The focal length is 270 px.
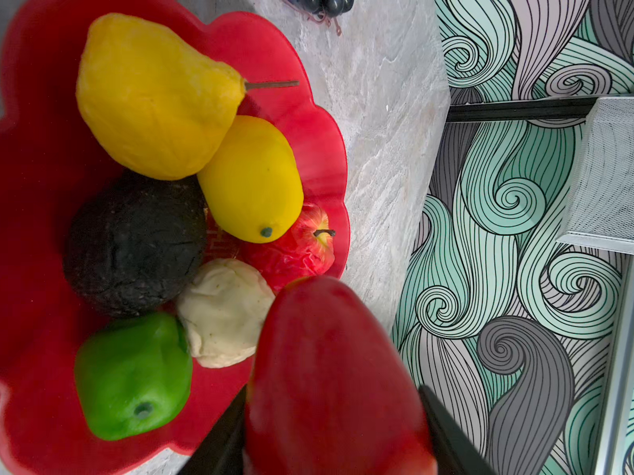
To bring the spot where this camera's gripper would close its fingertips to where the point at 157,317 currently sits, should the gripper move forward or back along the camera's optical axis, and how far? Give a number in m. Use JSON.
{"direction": "forward", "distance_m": 0.051}

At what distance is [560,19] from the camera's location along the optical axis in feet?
1.542

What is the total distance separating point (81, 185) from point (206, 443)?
0.128 metres

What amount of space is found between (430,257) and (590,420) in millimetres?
413

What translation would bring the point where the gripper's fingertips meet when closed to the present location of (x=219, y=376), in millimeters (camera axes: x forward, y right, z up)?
(110, -77, -45)

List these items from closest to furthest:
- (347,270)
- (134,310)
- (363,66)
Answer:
(134,310)
(363,66)
(347,270)

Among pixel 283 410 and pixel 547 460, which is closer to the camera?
pixel 283 410

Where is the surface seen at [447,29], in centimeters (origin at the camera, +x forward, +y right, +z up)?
(55.6, 27.8, 41.0)

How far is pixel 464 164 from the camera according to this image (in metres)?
0.700

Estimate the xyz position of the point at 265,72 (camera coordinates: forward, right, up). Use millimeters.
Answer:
(181, -33, 102)

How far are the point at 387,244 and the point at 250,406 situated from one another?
45.7cm

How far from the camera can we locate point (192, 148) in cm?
12.1

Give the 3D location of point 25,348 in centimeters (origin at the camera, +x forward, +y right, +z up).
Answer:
(11.4, -11.7, -4.2)

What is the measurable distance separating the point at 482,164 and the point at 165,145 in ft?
2.502

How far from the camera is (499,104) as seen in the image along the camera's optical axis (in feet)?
2.199

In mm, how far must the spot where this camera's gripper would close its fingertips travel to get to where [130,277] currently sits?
99

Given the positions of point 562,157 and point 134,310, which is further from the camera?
point 562,157

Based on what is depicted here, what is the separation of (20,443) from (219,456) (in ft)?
0.335

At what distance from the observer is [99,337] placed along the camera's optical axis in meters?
0.131

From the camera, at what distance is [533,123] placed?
0.636m

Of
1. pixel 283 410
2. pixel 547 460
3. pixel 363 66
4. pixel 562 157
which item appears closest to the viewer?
pixel 283 410

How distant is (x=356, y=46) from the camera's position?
1.053ft

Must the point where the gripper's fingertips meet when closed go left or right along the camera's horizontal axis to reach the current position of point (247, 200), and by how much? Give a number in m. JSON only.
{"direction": "left", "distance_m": 0.042}

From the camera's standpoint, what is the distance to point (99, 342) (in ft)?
0.421

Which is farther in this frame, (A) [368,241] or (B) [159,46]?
(A) [368,241]

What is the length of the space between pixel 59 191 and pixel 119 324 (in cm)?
6.3

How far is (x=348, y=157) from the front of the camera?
0.347 meters
